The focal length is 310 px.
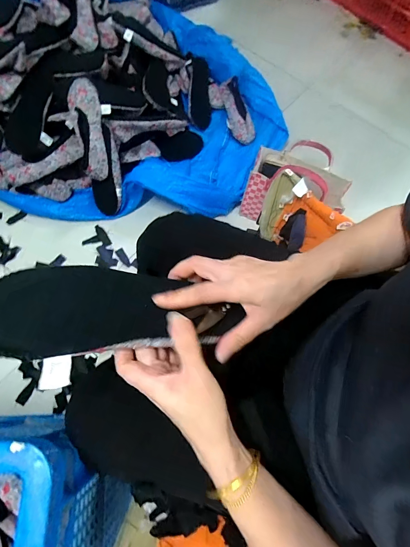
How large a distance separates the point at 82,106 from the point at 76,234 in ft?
1.160

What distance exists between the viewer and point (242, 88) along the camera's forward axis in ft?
3.743

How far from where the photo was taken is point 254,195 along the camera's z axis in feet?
2.848

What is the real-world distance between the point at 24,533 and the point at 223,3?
1.953m

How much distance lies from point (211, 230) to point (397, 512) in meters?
0.339

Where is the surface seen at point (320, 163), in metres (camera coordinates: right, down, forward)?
(0.362, -0.343, 0.965)

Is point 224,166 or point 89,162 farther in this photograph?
point 224,166

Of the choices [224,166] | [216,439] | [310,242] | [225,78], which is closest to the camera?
[216,439]

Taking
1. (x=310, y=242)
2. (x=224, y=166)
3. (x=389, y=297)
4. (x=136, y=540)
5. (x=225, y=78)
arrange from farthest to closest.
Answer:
(x=225, y=78)
(x=224, y=166)
(x=310, y=242)
(x=136, y=540)
(x=389, y=297)

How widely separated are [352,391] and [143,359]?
20.7 centimetres

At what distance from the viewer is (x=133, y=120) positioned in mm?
889

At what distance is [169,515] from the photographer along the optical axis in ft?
1.262

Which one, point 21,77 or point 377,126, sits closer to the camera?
point 21,77

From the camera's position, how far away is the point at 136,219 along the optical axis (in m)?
0.973

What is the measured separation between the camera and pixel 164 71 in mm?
1129

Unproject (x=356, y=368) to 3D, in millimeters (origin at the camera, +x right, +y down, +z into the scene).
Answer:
(151, 95, 309)

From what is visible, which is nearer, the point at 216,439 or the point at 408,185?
the point at 216,439

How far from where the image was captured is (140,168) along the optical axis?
885 millimetres

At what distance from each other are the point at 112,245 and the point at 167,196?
0.224 meters

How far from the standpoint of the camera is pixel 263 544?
27.3 centimetres

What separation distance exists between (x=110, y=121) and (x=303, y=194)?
2.072ft

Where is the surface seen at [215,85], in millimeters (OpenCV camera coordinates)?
(40, -689, 1134)

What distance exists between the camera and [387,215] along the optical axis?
1.303 ft
